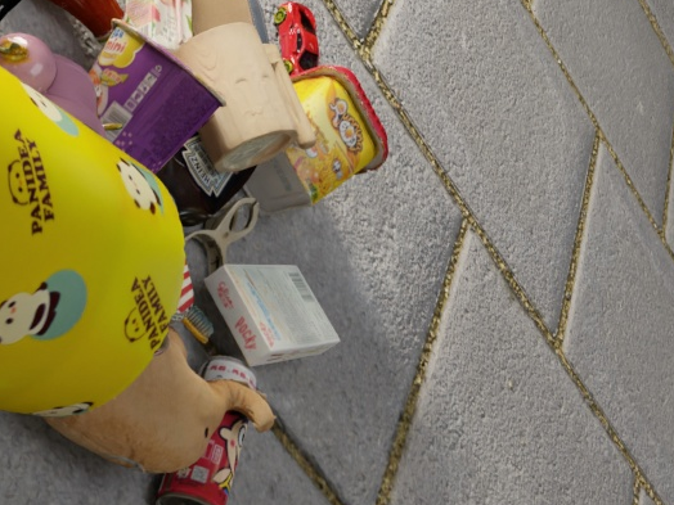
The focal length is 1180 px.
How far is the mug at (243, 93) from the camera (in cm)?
102.8
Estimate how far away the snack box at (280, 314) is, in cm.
104.1
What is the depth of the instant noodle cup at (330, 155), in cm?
112.9
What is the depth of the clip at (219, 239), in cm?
105.1
